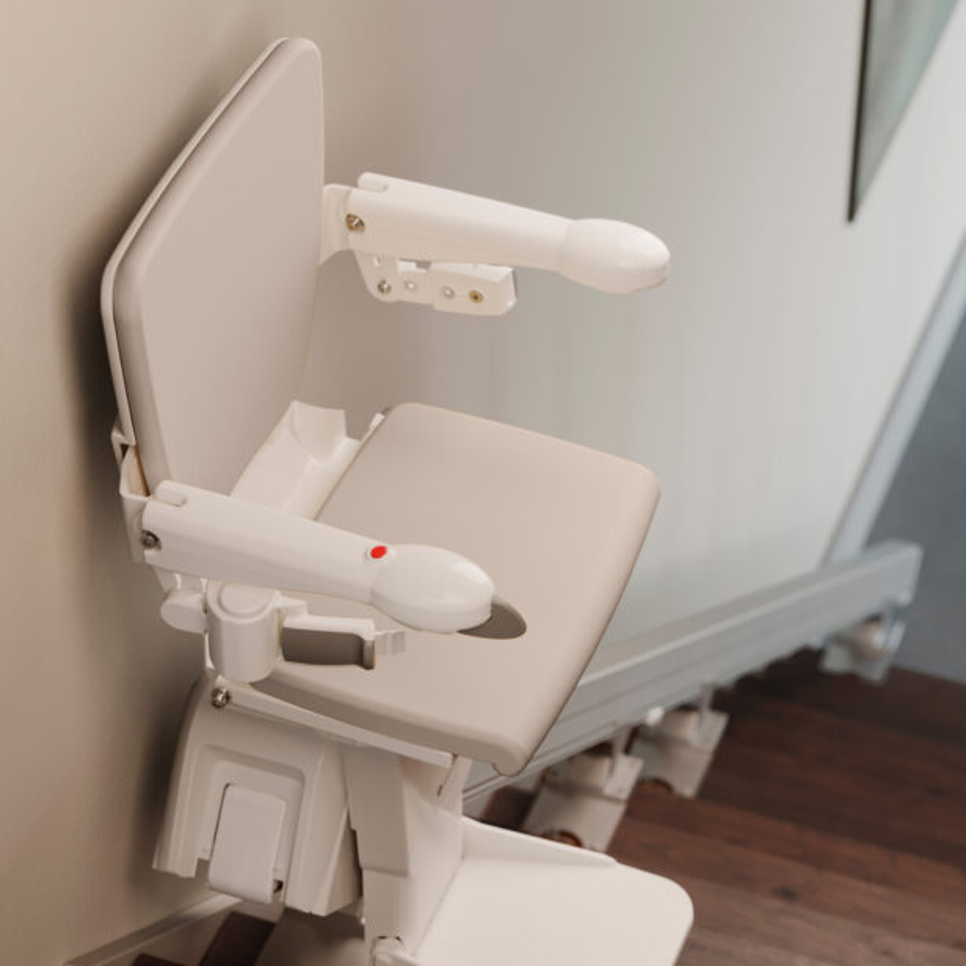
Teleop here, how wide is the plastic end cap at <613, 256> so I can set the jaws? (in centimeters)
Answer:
7.9 centimeters
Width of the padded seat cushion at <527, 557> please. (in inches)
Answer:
14.9 inches
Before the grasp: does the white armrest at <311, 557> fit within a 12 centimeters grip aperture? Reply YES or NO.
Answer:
YES
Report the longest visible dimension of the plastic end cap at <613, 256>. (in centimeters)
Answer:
12.5 centimeters
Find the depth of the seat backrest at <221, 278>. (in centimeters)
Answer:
249.0 centimeters
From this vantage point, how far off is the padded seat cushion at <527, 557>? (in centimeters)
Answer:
269.6 centimeters
